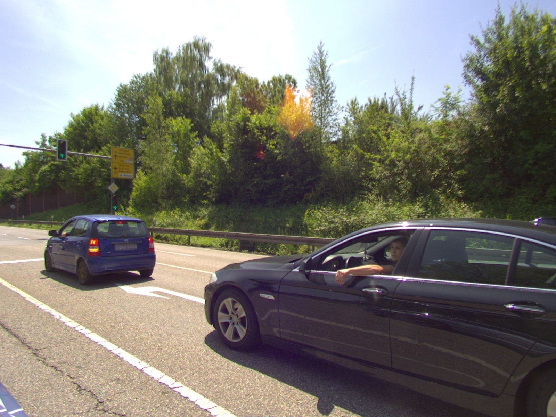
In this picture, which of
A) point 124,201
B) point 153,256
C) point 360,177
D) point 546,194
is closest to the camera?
point 153,256

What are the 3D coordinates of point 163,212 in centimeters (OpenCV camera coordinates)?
(-883, 30, 2628)

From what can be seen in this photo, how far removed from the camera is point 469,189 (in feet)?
44.4

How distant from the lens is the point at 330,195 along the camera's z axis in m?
17.7

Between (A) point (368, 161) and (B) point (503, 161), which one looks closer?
(B) point (503, 161)

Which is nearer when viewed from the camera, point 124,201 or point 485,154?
point 485,154

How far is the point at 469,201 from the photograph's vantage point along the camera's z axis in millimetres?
13323

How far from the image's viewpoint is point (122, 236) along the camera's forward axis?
7.41m

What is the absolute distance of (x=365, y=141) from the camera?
19076mm

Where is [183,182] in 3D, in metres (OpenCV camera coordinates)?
(-6.83, -1.85, 24.73)

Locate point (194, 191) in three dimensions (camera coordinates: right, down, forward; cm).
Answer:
(-613, -119, 2499)

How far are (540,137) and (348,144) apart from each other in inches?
325

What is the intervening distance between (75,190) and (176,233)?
2809 centimetres

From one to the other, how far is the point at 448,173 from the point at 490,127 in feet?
7.94

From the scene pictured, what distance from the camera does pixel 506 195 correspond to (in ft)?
41.8

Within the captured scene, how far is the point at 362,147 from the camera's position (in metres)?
19.6

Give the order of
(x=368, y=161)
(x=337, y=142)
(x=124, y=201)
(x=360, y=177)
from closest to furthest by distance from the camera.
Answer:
(x=360, y=177) → (x=368, y=161) → (x=337, y=142) → (x=124, y=201)

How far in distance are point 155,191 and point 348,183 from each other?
61.3 feet

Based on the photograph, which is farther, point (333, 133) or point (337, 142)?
point (337, 142)

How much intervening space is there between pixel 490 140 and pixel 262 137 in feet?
33.0

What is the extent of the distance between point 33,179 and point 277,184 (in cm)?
4671

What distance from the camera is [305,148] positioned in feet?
62.7

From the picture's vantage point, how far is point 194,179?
25.0m
